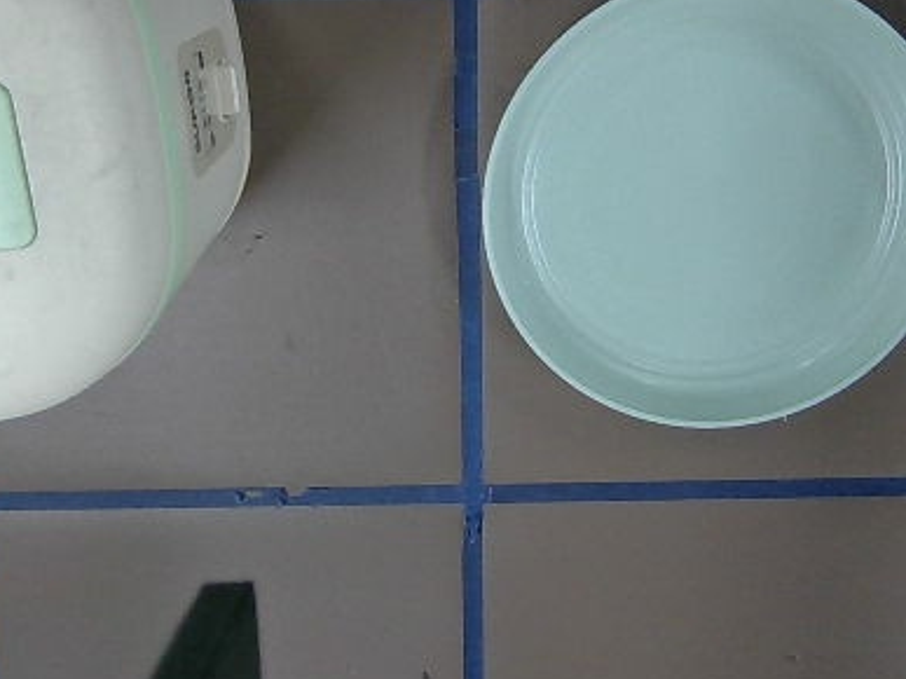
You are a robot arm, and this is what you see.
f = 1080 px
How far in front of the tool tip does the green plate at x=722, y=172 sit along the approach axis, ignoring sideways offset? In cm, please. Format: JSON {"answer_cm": 31.2}
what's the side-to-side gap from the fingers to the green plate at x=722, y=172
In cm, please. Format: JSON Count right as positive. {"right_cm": 8.2}
